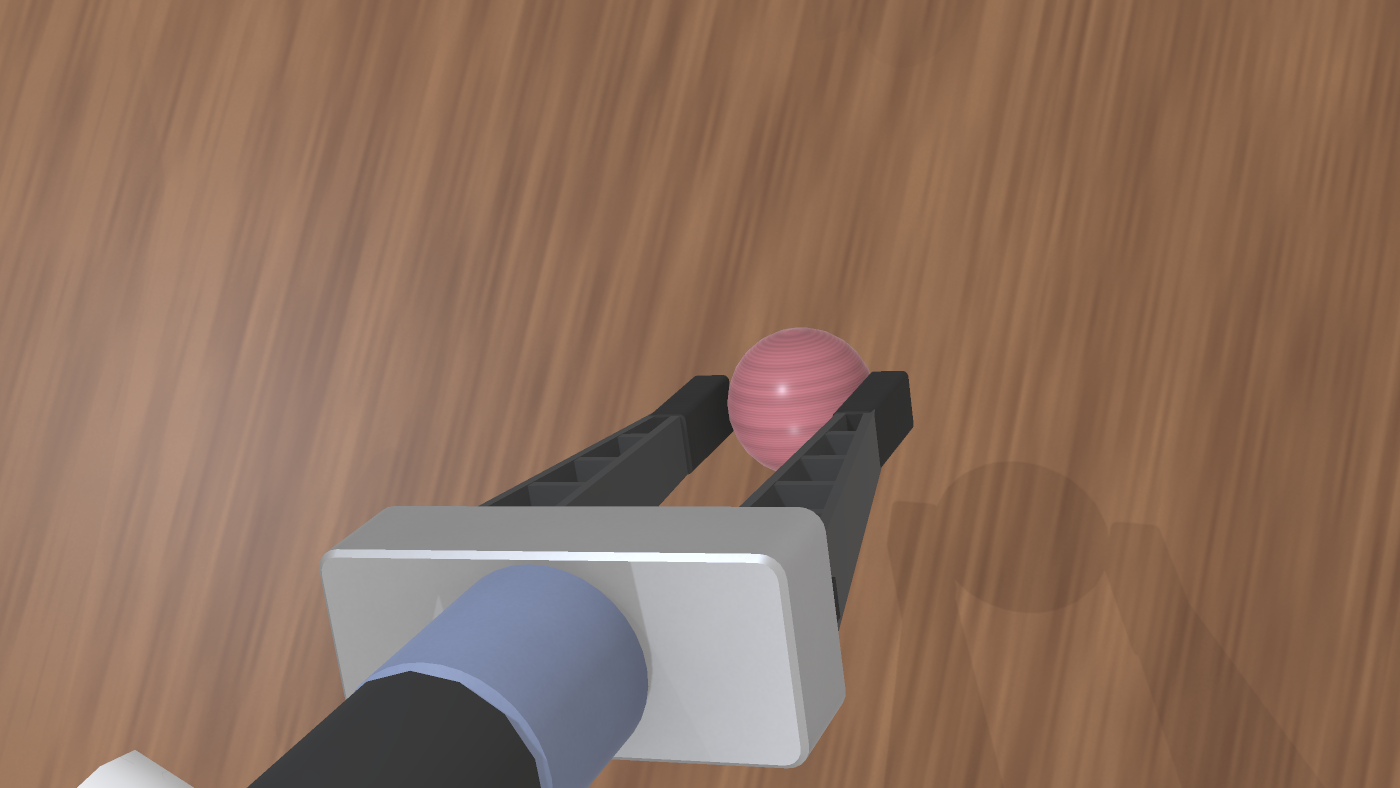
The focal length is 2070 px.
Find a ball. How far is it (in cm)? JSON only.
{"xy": [790, 390], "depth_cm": 50.4}
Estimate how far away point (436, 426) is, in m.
0.637
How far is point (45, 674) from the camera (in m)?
0.625
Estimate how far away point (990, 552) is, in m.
0.628
